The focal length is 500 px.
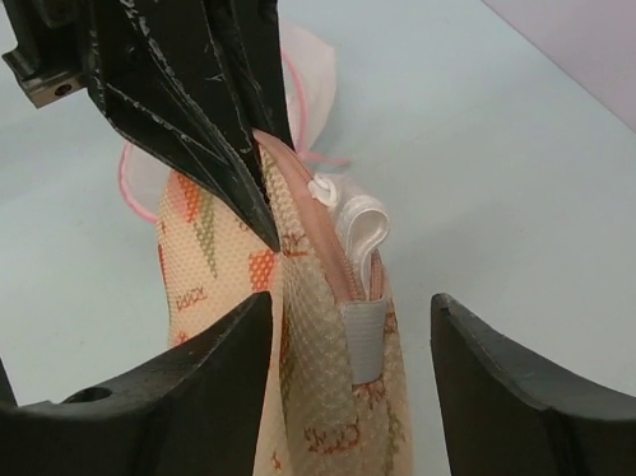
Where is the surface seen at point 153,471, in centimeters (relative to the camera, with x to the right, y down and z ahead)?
(-2.0, 2.8, 6.1)

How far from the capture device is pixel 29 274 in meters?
0.451

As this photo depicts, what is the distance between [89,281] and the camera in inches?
17.72

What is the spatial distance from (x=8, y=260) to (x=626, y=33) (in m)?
0.686

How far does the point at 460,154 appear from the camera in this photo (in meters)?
0.551

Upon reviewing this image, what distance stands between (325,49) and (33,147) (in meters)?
0.315

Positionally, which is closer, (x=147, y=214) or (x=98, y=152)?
(x=147, y=214)

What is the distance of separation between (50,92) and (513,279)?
0.416m

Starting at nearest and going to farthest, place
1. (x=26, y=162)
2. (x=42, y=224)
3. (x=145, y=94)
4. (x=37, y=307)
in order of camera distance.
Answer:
1. (x=145, y=94)
2. (x=37, y=307)
3. (x=42, y=224)
4. (x=26, y=162)

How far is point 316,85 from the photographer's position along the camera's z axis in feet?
1.633

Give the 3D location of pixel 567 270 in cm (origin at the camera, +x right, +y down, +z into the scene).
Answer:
(24.9, 3.2, 47.8)

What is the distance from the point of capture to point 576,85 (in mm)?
625

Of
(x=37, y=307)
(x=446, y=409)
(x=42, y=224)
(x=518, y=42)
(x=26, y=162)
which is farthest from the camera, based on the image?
(x=518, y=42)

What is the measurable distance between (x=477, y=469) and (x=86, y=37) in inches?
6.17

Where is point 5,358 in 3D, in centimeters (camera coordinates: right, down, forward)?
(-24.9, 9.7, 41.2)

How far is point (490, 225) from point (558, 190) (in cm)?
10.2

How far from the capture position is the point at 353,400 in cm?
13.1

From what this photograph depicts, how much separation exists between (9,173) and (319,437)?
0.496 meters

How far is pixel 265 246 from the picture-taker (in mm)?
196

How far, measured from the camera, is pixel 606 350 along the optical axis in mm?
434

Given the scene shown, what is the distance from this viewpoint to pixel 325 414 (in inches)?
5.15

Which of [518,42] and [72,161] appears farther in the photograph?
[518,42]

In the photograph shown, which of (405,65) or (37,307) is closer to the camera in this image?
(37,307)
